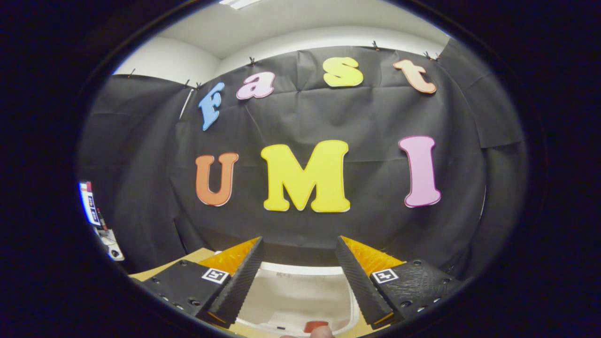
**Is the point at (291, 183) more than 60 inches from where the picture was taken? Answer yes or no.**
No

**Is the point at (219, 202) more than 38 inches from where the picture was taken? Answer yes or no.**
No

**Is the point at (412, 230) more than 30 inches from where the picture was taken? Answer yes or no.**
No

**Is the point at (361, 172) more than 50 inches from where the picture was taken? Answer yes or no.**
No

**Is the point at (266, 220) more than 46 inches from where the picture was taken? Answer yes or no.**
No

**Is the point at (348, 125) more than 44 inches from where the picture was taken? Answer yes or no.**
No

